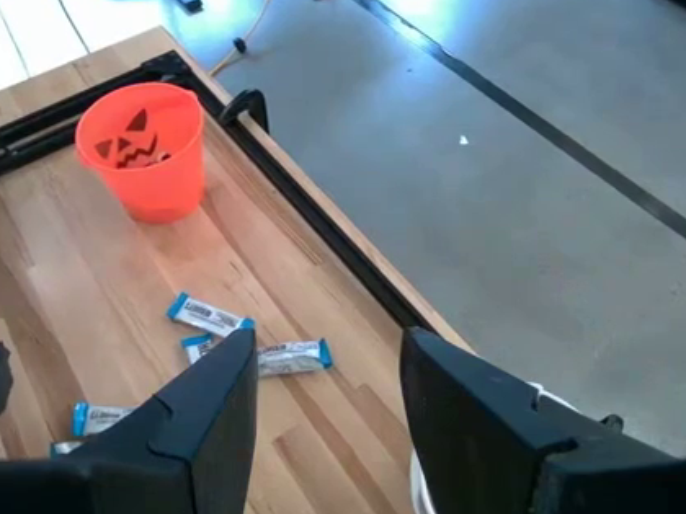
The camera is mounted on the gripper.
I need to know which is nearer the camera, the surface at column 425, row 74 or the surface at column 481, row 273.
The surface at column 481, row 273
How far does the camera sit from the surface at column 575, row 67?
2.26 m
camera to the surface at column 338, row 98 distance pls
2.11 m
For this image, determine the depth of the surface at column 570, row 5.
2.51 m
Which object has the greater depth, the surface at column 440, row 152 or the surface at column 533, row 317?
The surface at column 440, row 152
I'd like to know the distance between the surface at column 570, row 5 and the surface at column 440, row 152.
1.16 m
